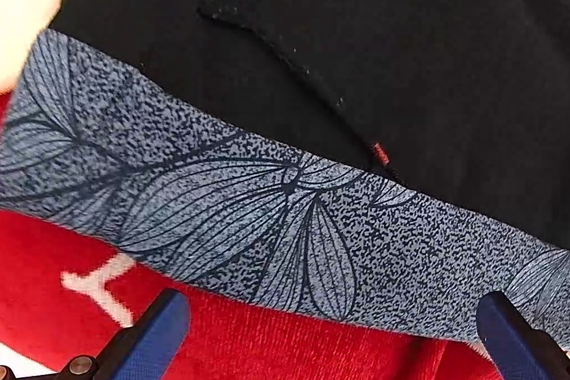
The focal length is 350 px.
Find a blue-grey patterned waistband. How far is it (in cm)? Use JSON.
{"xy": [242, 215], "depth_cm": 11.1}
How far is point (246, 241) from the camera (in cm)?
11.2
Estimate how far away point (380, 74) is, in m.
0.115
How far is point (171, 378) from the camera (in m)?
0.122
